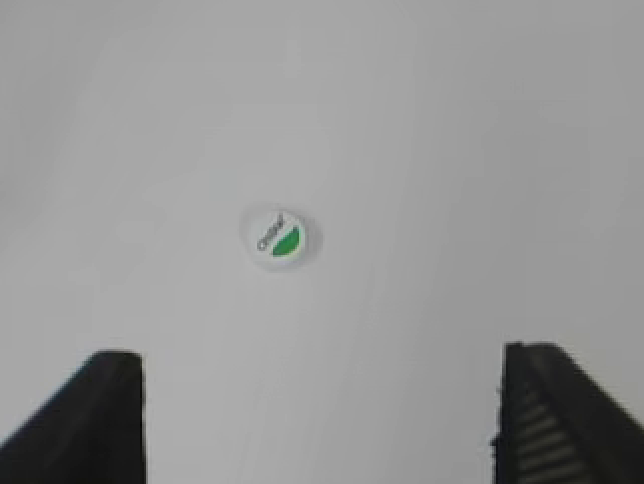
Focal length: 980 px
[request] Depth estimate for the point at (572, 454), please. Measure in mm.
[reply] About 92 mm.
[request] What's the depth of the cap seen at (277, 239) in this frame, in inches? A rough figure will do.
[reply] About 21 in from the camera.
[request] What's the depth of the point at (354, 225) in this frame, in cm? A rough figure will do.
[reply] I'd estimate 54 cm.
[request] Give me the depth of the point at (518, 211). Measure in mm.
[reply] About 547 mm.
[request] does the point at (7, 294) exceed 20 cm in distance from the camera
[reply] Yes
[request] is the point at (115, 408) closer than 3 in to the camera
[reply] No
